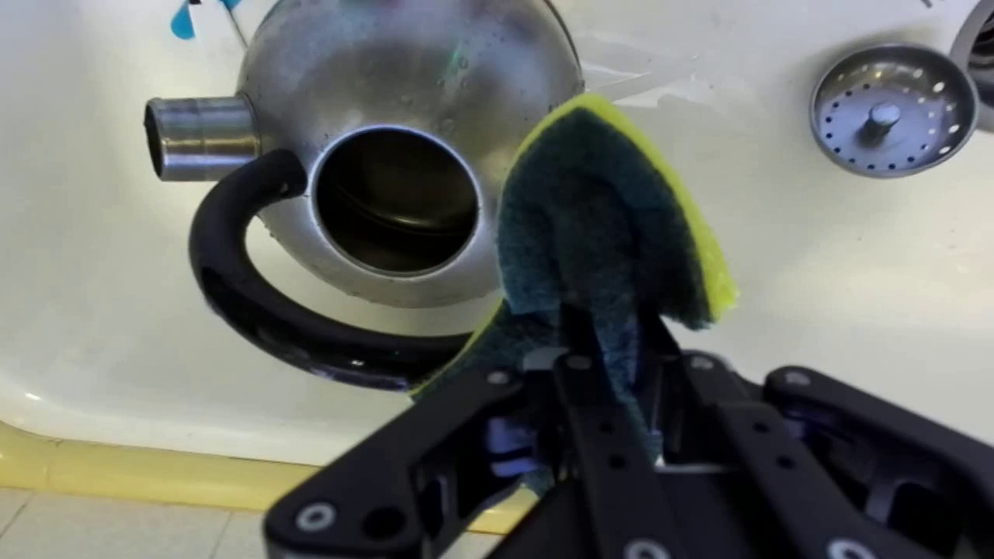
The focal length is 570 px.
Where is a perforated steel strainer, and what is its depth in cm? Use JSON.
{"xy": [895, 95], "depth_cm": 32.0}
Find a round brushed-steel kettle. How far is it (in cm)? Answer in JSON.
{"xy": [415, 80], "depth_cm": 23.7}
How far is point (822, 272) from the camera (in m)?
0.414
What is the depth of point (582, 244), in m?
0.150
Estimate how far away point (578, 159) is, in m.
0.144
